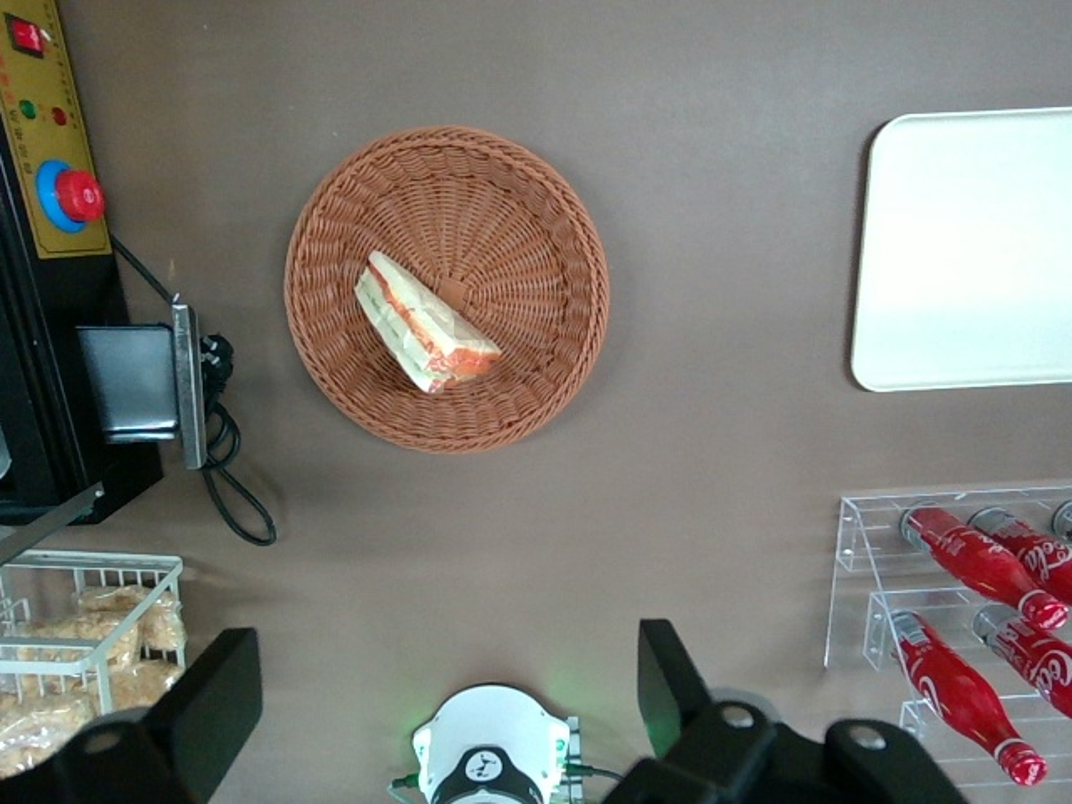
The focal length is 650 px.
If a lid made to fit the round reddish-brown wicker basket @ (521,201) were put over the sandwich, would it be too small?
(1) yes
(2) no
2
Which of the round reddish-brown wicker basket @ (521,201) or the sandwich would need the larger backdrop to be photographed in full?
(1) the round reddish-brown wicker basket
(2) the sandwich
1
